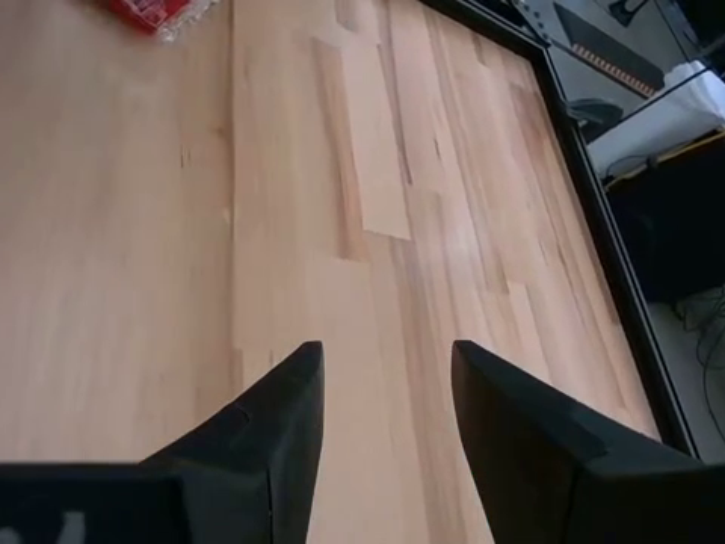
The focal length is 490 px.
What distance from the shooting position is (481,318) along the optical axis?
36.6 cm

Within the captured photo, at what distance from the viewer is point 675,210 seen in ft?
6.981

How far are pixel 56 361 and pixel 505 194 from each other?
38.3 cm

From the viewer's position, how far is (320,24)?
1.349 ft

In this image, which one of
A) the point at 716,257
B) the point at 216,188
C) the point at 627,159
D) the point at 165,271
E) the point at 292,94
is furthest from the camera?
the point at 627,159

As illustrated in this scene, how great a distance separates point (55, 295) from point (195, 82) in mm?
166

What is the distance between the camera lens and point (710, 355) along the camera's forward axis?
8.120 ft

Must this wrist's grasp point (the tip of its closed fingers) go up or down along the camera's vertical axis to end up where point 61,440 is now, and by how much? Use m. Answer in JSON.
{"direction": "down", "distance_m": 0.048}

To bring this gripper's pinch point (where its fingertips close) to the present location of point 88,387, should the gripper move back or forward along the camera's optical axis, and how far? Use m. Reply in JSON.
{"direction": "forward", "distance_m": 0.094}

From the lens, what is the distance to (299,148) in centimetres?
33.5

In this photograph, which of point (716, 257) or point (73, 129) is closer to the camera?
point (73, 129)

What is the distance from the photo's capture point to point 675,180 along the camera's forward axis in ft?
6.924

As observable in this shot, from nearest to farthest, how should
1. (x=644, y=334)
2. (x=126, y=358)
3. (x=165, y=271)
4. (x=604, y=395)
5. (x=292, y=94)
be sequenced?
(x=126, y=358) < (x=165, y=271) < (x=292, y=94) < (x=604, y=395) < (x=644, y=334)

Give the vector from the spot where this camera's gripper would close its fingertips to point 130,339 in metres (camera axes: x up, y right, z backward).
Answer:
(-0.012, -0.114, -0.112)

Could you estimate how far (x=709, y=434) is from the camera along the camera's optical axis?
2152mm

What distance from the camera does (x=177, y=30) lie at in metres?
0.316

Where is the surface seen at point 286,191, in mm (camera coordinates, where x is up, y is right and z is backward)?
(52, -49, -312)

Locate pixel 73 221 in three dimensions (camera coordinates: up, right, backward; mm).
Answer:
(24, -139, -229)

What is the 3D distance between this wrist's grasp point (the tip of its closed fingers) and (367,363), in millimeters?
185

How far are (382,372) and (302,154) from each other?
6.11 inches

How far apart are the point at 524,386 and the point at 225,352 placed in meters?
0.190

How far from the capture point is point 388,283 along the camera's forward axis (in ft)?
1.076

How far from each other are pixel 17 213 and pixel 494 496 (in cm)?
23.3

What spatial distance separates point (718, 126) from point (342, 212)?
2.400 metres

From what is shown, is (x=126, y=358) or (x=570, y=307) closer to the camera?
(x=126, y=358)

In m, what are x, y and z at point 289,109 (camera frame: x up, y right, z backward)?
(0.115, -0.052, -0.346)

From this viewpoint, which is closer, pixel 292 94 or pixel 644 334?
pixel 292 94
